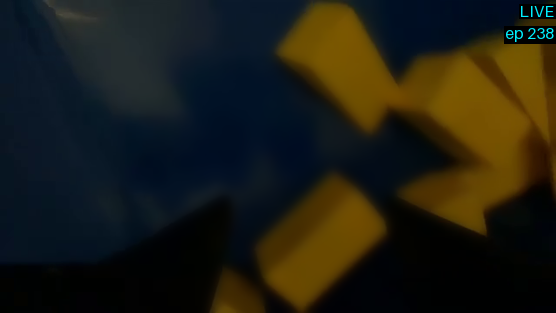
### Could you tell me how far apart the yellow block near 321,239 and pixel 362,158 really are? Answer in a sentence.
Pixel 362,158 lies at a distance from the yellow block near 321,239 of about 5.4 centimeters.

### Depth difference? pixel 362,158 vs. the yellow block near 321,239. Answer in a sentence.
The camera's distance to pixel 362,158 is greater than its distance to the yellow block near 321,239 by 3.0 centimeters.

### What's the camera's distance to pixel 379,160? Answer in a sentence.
Relative to the camera, pixel 379,160 sits at a depth of 15.9 centimeters.

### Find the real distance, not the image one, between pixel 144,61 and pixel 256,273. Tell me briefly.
The Euclidean distance from pixel 144,61 to pixel 256,273 measures 12.4 centimeters.

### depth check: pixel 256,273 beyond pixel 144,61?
yes

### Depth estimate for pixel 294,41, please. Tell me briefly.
Looking through the camera, pixel 294,41 is about 13.0 centimeters away.

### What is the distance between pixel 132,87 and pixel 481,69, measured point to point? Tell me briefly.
Between pixel 132,87 and pixel 481,69, the distance is 16.0 centimeters.

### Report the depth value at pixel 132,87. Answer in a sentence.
From the viewpoint of this photo, pixel 132,87 is 12.7 centimeters away.

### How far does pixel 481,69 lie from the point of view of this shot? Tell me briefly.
The camera is separated from pixel 481,69 by 12.7 centimeters.

